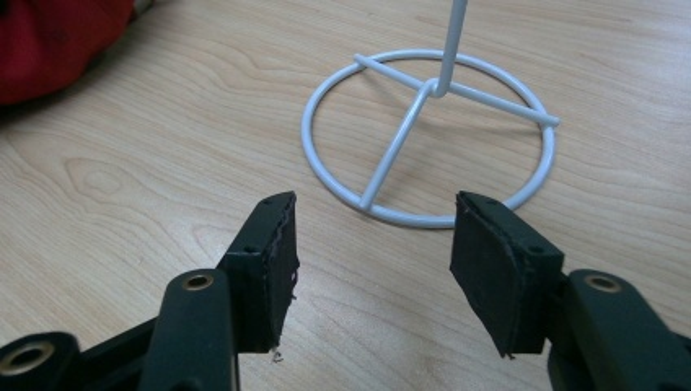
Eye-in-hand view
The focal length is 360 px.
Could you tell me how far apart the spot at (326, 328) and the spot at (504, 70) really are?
It's about 183 mm.
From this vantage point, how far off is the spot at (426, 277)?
Somewhere near 146 mm.
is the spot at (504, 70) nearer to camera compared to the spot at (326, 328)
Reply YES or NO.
NO
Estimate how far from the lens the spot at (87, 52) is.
The spot at (87, 52) sits about 233 mm away.
